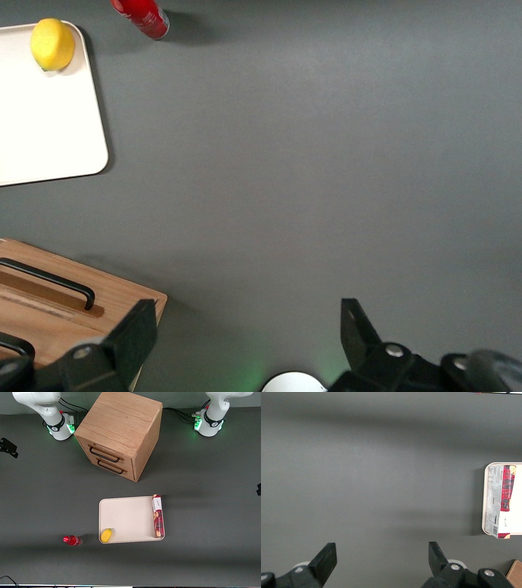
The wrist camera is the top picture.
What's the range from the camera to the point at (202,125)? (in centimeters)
58.0 centimeters
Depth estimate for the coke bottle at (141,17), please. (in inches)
18.3 inches
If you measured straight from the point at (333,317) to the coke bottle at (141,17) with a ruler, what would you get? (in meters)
0.638 meters
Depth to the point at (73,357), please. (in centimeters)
9.4 centimeters
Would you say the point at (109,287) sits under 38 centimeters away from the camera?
nope
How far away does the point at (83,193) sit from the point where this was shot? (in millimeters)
592 millimeters
